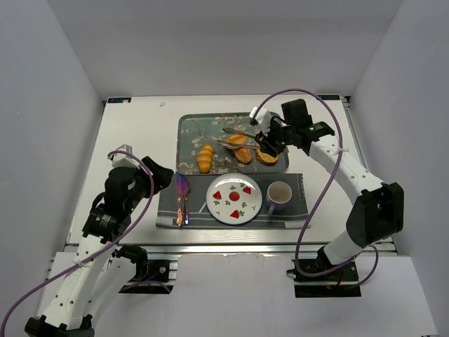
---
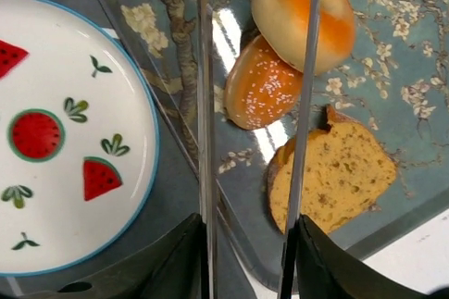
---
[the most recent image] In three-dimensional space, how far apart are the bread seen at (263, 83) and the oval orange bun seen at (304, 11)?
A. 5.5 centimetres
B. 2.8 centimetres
A

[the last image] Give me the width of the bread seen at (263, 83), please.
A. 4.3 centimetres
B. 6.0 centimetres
B

